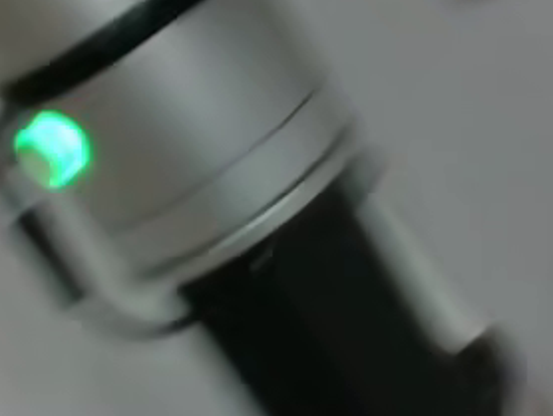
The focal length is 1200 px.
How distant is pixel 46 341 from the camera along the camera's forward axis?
55.2 cm

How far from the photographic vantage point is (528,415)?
570mm

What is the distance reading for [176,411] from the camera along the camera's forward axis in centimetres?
53.5

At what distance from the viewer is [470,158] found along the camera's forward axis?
0.578 metres

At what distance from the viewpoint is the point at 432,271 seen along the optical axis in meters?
0.619

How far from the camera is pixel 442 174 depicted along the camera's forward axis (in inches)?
23.59

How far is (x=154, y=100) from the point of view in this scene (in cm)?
27.3

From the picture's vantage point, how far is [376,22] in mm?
627

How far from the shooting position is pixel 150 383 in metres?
0.545
